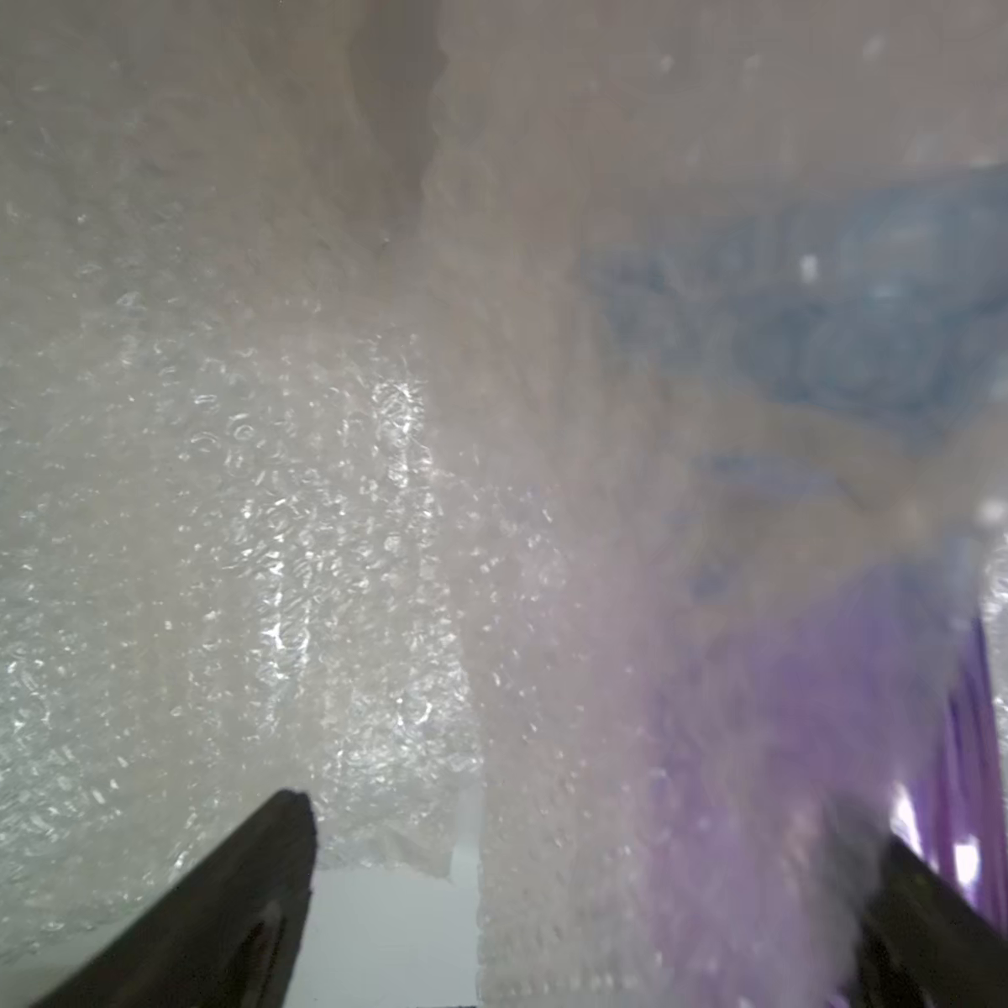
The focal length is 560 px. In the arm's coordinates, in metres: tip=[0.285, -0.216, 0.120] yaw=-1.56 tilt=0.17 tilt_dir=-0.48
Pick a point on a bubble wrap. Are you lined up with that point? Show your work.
Bubble wrap: pixel (105, 611)
Where the gripper would land: (538, 554)
Gap right in the picture: about -0.147 m
Gap up in the picture: about -0.014 m
Picture right, in the arm's axes = (cos(yaw), sin(yaw)) = (cos(-1.56), sin(-1.56)) = (0.011, -1.000)
Picture up, in the arm's axes = (-sin(yaw), cos(yaw)) = (1.000, 0.011)
Move = gap right * picture right + gap up * picture up = -0.147 * (0.011, -1.000) + (-0.014) * (1.000, 0.011) = (-0.016, 0.147) m
Goal = tip + move = (0.285, -0.216) + (-0.016, 0.147) = (0.269, -0.069) m
Length of the move = sqrt((-0.016)^2 + 0.147^2) = 0.148 m
Lined up (within 0.02 m)? 0.148 >= 0.02, so no
